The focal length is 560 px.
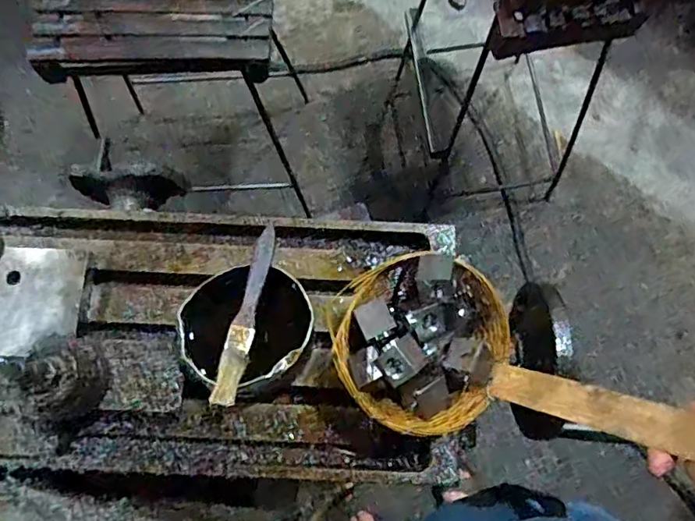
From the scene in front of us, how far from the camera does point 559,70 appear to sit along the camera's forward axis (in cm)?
158.4

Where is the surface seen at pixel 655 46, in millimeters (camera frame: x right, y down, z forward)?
(925, -643, 1671)

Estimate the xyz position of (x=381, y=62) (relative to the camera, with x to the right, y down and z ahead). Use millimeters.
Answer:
(95, -560, 1572)

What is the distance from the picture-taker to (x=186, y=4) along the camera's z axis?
0.989 metres

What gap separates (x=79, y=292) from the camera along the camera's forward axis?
0.504 metres

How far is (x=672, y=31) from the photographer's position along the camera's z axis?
1.689m

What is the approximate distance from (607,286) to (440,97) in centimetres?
66.6

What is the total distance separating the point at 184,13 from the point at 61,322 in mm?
698

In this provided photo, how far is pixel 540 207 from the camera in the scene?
1.482 m

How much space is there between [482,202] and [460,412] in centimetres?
107.8

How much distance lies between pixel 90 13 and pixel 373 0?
3.235 feet

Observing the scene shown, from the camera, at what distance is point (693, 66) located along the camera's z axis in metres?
1.697

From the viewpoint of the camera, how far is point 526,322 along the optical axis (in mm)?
564

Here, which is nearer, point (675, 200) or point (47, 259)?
point (47, 259)

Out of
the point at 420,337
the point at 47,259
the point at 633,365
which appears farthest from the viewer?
the point at 633,365

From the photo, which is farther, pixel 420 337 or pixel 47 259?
pixel 47 259

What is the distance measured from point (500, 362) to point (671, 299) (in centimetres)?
121.5

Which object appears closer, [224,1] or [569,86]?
[224,1]

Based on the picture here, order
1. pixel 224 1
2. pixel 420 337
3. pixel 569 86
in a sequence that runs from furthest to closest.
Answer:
pixel 569 86
pixel 224 1
pixel 420 337

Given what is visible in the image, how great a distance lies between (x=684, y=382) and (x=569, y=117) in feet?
2.392

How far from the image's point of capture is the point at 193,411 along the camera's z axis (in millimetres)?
482

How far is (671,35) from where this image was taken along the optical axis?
67.03 inches

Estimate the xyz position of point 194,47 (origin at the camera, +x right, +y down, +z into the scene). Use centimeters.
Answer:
(-26.6, -37.0, 96.9)
